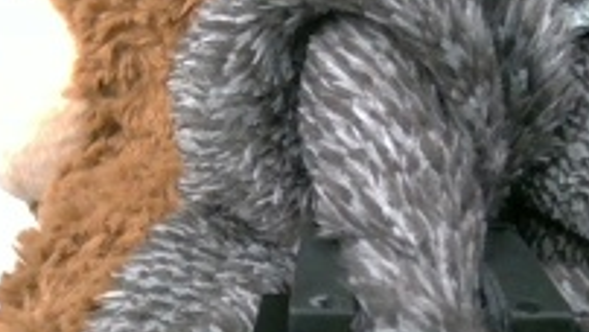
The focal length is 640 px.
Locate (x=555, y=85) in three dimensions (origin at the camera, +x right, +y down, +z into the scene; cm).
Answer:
(3.7, -1.1, 8.7)

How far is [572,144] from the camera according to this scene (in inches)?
3.62

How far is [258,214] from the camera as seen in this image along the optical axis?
0.10m

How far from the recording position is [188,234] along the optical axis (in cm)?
10.2

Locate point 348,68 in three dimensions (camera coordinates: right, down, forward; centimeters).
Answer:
(0.7, -1.3, 8.7)

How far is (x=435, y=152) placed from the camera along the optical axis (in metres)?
0.08

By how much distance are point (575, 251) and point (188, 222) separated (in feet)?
0.20

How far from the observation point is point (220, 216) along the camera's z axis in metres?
0.10

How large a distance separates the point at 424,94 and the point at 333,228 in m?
0.02

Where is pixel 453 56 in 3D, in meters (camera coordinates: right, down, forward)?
(0.021, -0.014, 0.083)

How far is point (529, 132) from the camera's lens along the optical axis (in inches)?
3.53

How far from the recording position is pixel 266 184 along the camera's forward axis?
96 mm

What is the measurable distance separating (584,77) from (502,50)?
1.6 centimetres

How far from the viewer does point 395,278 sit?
0.08 metres

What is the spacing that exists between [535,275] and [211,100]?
0.05m

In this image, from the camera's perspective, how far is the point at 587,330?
8.7 cm
